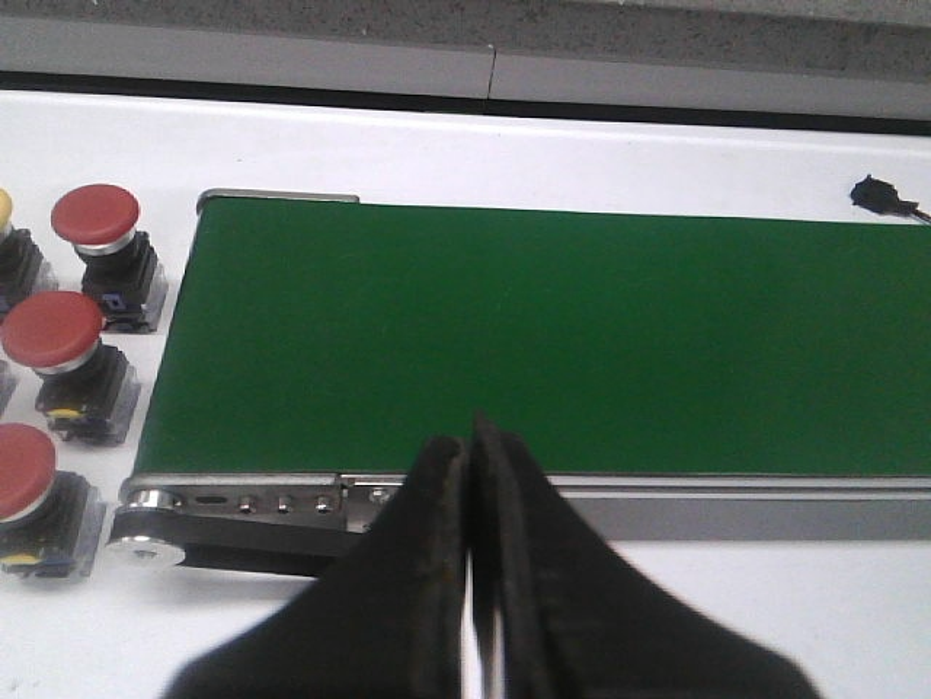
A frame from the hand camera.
1. If the image were rotated a full 360 degrees, which side would the red button at (x=95, y=214) be on, right or left?
left
2. To set a cup down as far from the yellow button at (x=5, y=197) as possible, which side of the image should it go on, right or left?
right
3. In the camera view, which side of the yellow button at (x=5, y=197), right or left, faces toward the gripper?
right
